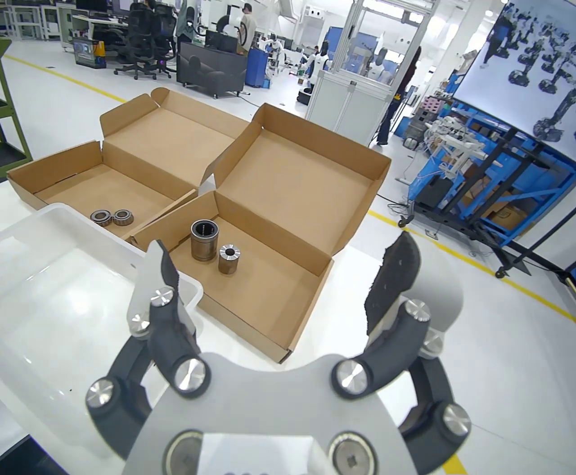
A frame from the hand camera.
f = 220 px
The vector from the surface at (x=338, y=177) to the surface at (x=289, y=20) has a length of 658.6 cm.
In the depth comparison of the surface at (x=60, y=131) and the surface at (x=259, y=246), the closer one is the surface at (x=259, y=246).
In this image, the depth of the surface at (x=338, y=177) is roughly 48.2 cm.
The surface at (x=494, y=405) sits 88.9 cm from the camera.
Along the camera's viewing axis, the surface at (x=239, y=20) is 249.4 cm out.
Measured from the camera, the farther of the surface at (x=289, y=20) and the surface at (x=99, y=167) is the surface at (x=289, y=20).
